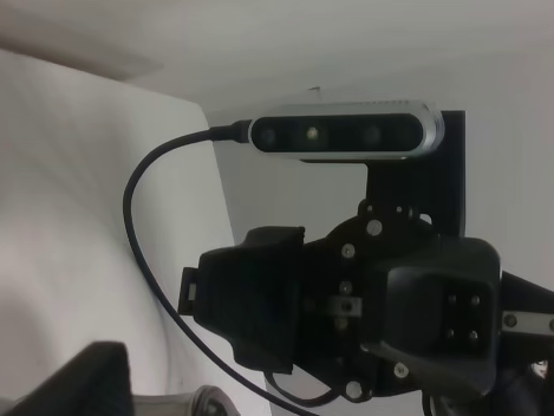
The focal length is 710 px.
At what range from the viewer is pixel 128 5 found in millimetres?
361

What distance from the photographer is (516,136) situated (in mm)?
647

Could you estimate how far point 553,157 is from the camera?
2.121ft

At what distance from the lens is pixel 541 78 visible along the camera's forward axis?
2.082 ft

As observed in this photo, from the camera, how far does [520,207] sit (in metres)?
0.658

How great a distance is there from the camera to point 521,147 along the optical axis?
64.8 centimetres

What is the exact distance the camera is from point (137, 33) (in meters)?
0.397

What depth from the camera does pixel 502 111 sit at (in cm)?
64.4

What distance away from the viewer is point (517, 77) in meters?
0.637
